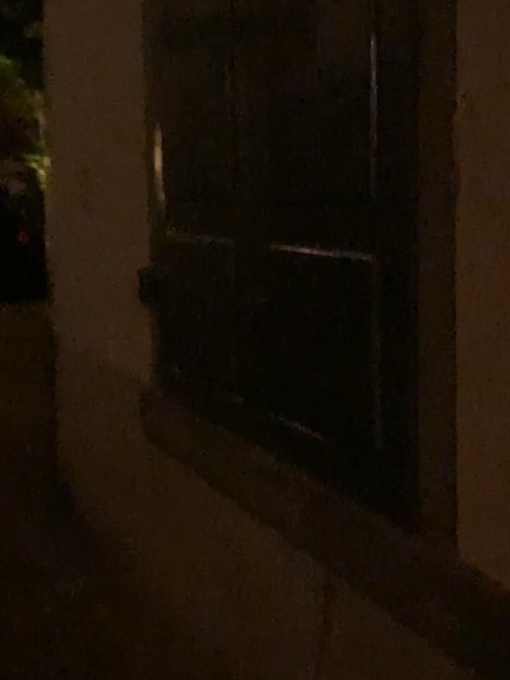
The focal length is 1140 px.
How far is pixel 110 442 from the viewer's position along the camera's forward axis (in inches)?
149

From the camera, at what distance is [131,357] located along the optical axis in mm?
3608

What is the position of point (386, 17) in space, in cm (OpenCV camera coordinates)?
(22, -55, 194)

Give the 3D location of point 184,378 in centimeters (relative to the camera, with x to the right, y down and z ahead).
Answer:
(-19, 10, 304)

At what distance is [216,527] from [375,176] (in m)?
1.20

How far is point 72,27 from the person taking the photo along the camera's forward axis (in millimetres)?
3614

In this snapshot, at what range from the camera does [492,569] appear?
178 centimetres

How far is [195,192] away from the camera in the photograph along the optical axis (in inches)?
113

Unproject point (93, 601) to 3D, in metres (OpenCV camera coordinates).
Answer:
(-0.56, 0.90, 3.94)

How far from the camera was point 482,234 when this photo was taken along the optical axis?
175cm

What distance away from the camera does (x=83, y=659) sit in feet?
11.5

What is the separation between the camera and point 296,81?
2.27m

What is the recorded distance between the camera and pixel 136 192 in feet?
11.9
